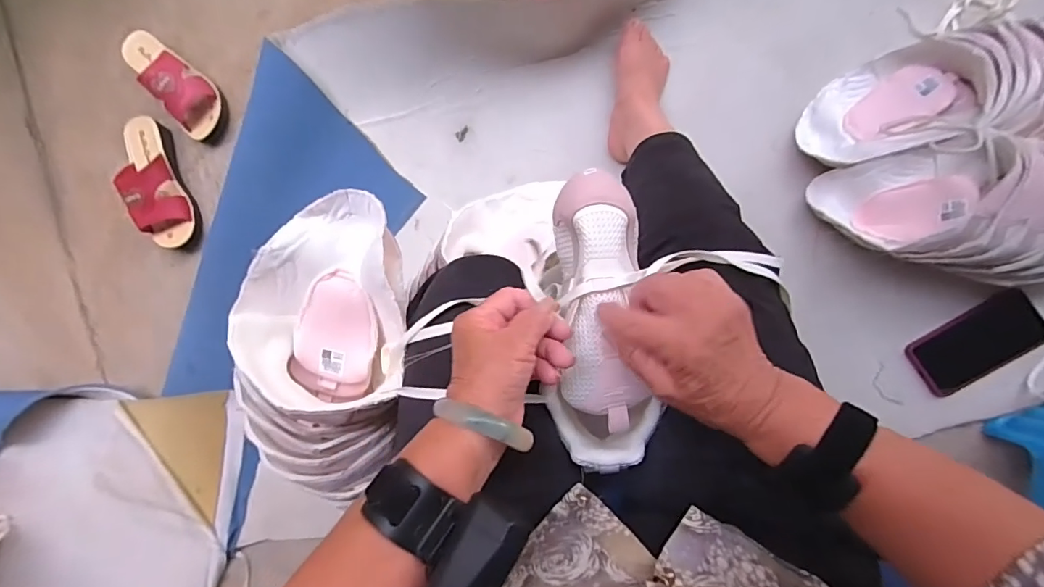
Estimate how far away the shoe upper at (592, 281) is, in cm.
39.6
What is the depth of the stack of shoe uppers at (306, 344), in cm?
46.4
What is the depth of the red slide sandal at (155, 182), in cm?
79.2
